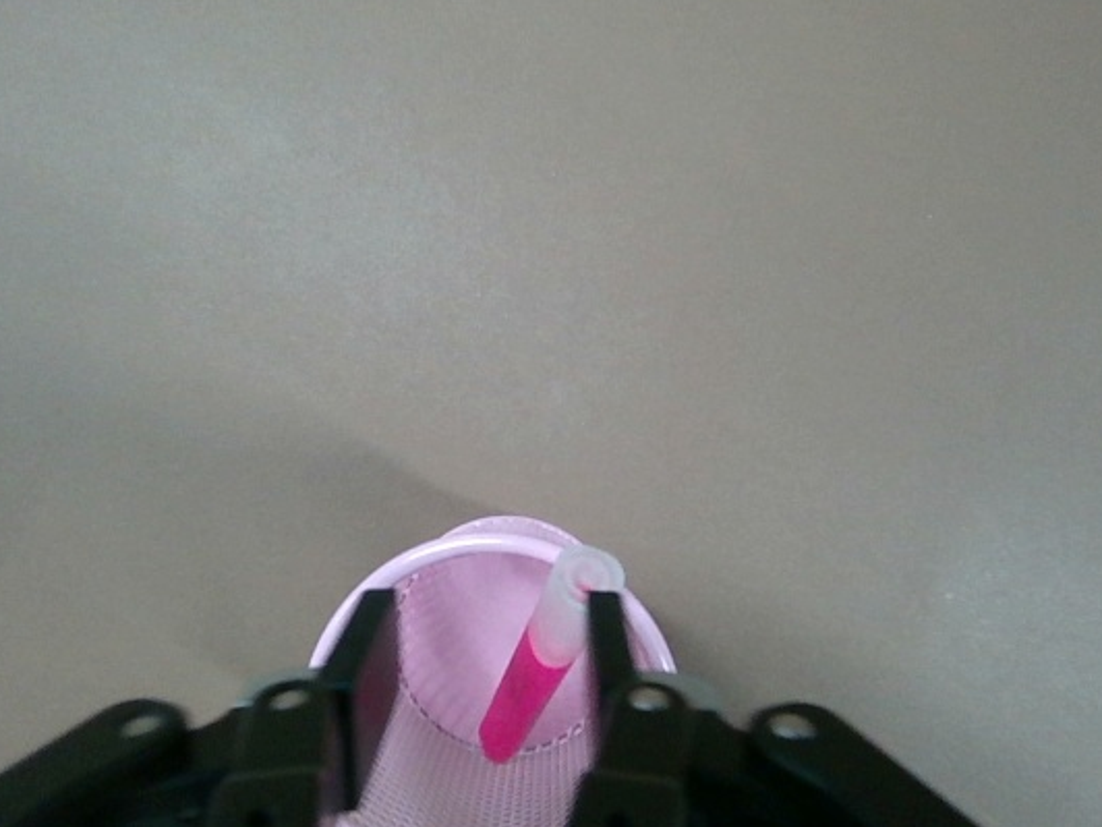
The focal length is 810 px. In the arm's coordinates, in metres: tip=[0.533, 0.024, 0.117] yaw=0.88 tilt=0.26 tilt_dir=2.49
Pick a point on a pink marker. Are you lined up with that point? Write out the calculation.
Pink marker: at (539, 680)
Spot straight below the gripper: (514, 606)
Offset right in the image ≈ 0.010 m
Offset up in the image ≈ -0.007 m
Image right, in the arm's axes = (cos(yaw), sin(yaw)) = (cos(0.88), sin(0.88)) = (0.637, 0.771)
Image up, in the arm's axes = (-sin(yaw), cos(yaw)) = (-0.771, 0.637)
Move = offset right * image right + offset up * image up = 0.010 * (0.637, 0.771) + (-0.007) * (-0.771, 0.637) = (0.012, 0.003) m
New position = tip + move = (0.533, 0.024) + (0.012, 0.003) = (0.545, 0.027) m
Length of the move = sqrt(0.012^2 + 0.003^2) = 0.012 m
Lined up (within 0.02 m)? 0.012 < 0.02, so yes
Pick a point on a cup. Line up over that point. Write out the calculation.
Cup: at (442, 701)
Spot straight below the gripper: (514, 606)
Offset right in the image ≈ -0.025 m
Offset up in the image ≈ -0.031 m
Image right, in the arm's axes = (cos(yaw), sin(yaw)) = (cos(0.88), sin(0.88)) = (0.637, 0.771)
Image up, in the arm's axes = (-sin(yaw), cos(yaw)) = (-0.771, 0.637)
Move = offset right * image right + offset up * image up = -0.025 * (0.637, 0.771) + (-0.031) * (-0.771, 0.637) = (0.008, -0.039) m
New position = tip + move = (0.533, 0.024) + (0.008, -0.039) = (0.541, -0.015) m
Length of the move = sqrt(0.008^2 + (-0.039)^2) = 0.040 m
Lined up to begin with (within 0.02 m)? 0.040 >= 0.02, so no
